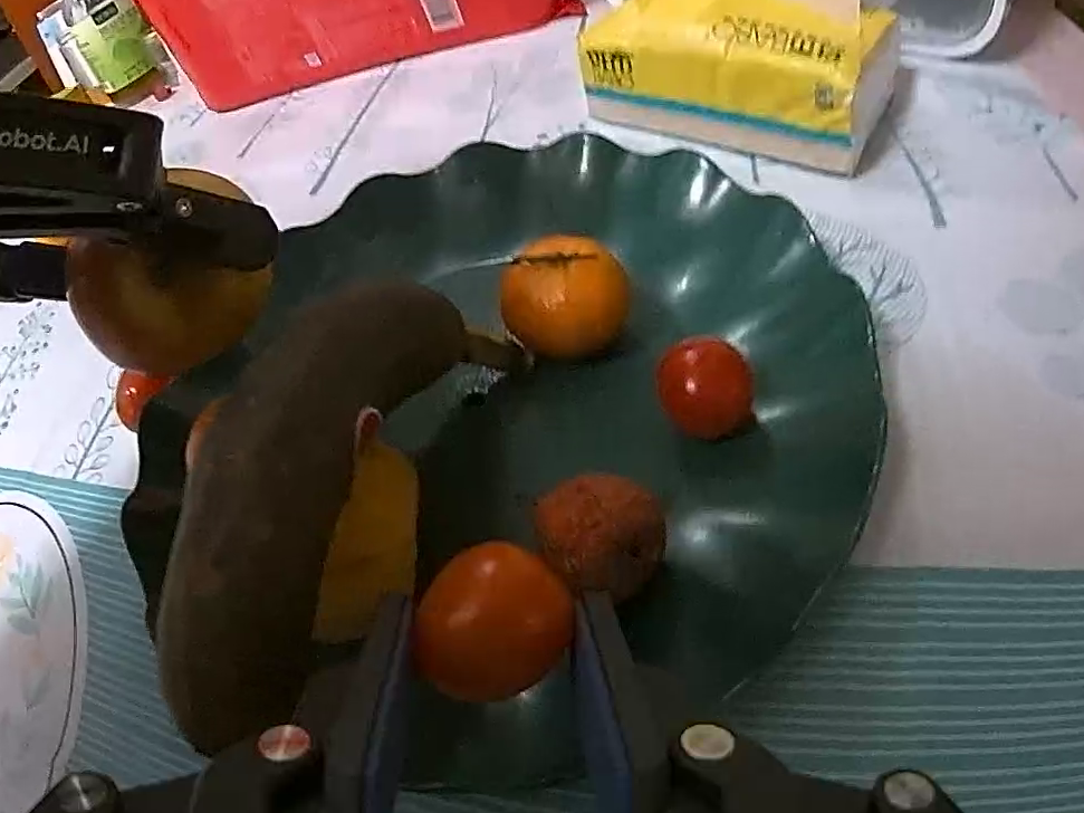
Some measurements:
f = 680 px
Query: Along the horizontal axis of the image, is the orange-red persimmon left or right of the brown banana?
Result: right
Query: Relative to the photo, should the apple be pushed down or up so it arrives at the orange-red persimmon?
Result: down
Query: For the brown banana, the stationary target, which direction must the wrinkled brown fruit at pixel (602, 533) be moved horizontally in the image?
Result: left
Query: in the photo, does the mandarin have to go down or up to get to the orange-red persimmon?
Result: down
